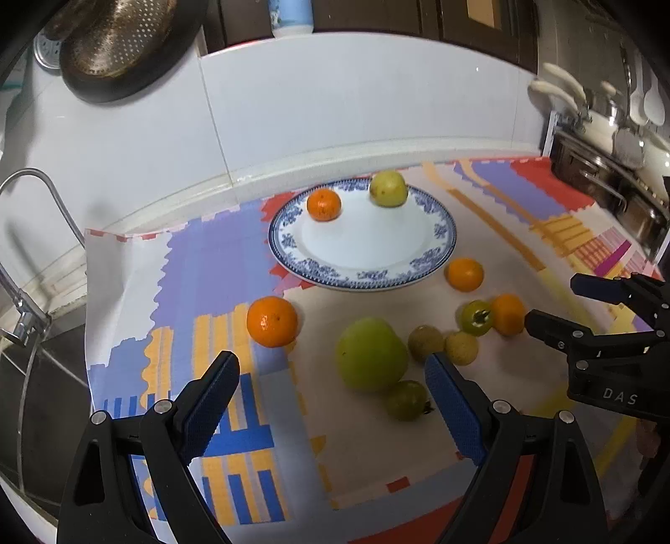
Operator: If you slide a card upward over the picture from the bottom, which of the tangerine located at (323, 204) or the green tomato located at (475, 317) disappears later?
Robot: the tangerine
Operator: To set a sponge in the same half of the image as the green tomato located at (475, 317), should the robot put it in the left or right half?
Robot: right
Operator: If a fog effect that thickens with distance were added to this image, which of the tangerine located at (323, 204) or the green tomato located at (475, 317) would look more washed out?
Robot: the tangerine
